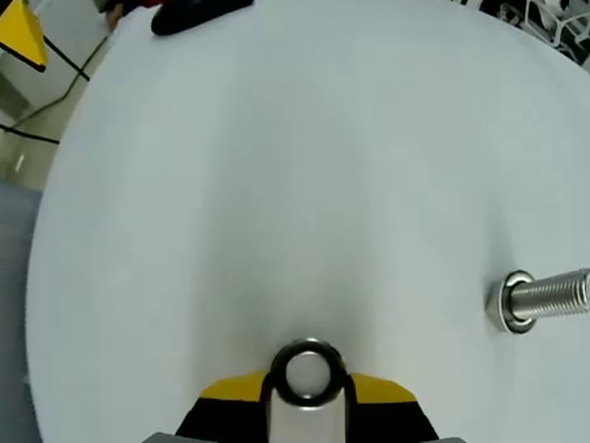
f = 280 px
nearer the camera? point (211, 285) or point (130, 57)
Answer:
Point (211, 285).
Guess how far point (229, 258) is from the lens.
Answer:
Approximately 133 mm.
Is distance camera to point (169, 288) smaller than 190 mm?
Answer:
Yes.
What's the distance between point (281, 233) and point (130, 57)?
Answer:
Approximately 242 mm.
